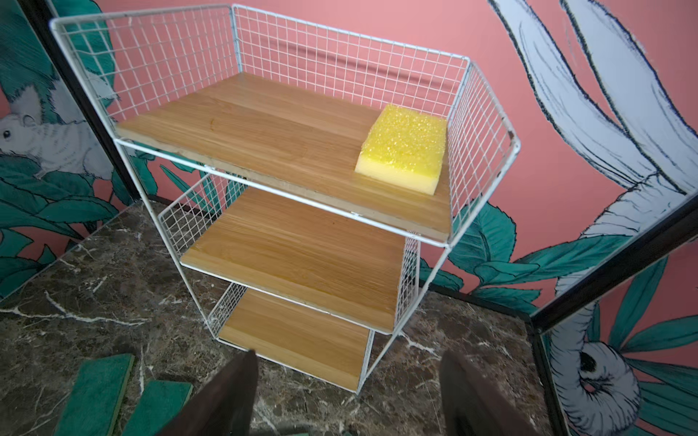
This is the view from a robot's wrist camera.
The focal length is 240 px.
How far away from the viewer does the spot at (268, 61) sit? About 44.9 cm from the camera.
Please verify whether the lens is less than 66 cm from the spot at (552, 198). yep
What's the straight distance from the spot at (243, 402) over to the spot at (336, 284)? I get 24.5 cm.
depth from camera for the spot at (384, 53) 39.7 cm, roughly.
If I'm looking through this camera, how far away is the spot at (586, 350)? 52.0 cm.
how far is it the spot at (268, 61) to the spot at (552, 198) Somewhere around 57.9 cm.
